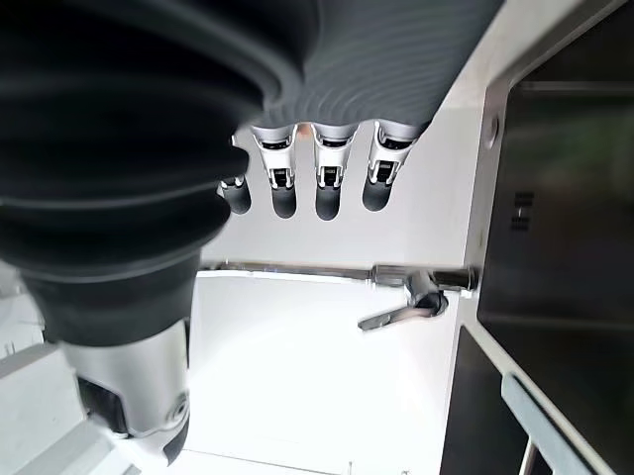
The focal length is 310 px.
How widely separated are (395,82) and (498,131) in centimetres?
32.1

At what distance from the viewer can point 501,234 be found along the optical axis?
1.097 ft

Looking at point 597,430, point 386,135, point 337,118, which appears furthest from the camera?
point 597,430

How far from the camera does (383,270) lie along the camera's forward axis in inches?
16.11

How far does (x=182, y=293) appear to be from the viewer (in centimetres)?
6.0

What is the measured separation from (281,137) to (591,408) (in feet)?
1.027

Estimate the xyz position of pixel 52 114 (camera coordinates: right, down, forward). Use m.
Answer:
(-0.033, -0.018, 0.041)

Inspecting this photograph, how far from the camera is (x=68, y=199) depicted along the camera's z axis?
43mm

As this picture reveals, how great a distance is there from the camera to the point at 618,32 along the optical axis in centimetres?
20.8

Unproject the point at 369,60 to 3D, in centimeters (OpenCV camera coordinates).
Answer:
(1.5, -4.2, 6.9)

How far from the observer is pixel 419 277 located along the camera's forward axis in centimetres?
38.2

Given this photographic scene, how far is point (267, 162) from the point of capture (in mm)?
159

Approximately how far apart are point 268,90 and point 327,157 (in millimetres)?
89

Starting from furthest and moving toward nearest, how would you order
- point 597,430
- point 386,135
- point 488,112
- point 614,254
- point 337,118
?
point 488,112, point 614,254, point 597,430, point 386,135, point 337,118

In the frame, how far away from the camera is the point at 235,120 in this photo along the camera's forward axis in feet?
0.199

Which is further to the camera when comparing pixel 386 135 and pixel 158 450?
pixel 386 135

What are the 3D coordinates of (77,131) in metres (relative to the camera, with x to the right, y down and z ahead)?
(-0.031, -0.017, 0.043)

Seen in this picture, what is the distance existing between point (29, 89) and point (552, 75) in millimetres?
375

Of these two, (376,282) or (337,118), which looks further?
(376,282)

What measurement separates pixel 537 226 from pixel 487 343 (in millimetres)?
138

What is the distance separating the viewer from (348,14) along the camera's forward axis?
0.058m

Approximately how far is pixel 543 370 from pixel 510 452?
0.772ft

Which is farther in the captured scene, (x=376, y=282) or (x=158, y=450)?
(x=376, y=282)
